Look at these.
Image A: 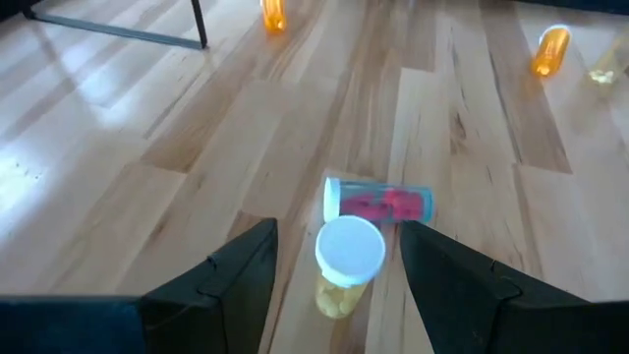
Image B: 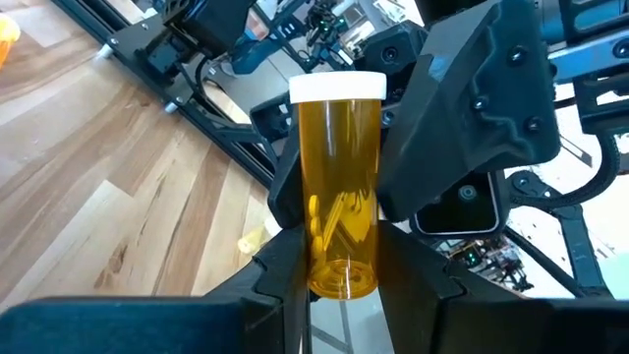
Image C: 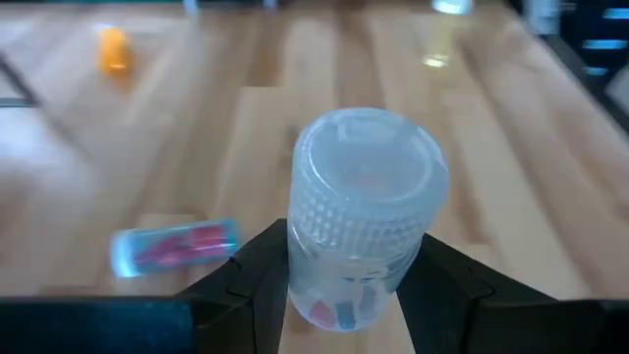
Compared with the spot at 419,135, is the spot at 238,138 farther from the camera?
yes
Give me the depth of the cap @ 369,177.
approximately 0.067 meters
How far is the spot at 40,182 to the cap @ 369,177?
approximately 0.275 meters
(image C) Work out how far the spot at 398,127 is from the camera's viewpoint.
approximately 0.075 meters
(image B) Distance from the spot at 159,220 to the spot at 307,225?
approximately 0.316 meters
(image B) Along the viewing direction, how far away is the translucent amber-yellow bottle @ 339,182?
approximately 0.090 meters
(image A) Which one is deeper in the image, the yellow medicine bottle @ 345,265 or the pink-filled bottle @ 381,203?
the pink-filled bottle
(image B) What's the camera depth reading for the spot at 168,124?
approximately 0.467 meters
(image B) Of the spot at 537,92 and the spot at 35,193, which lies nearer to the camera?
the spot at 537,92
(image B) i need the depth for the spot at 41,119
approximately 0.308 meters
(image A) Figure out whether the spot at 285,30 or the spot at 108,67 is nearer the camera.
the spot at 108,67
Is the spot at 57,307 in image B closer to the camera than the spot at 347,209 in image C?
yes
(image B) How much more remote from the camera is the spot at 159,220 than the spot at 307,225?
approximately 0.261 meters
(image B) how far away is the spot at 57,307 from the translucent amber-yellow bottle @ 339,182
approximately 0.067 meters
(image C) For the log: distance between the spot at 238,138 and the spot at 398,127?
approximately 0.206 meters
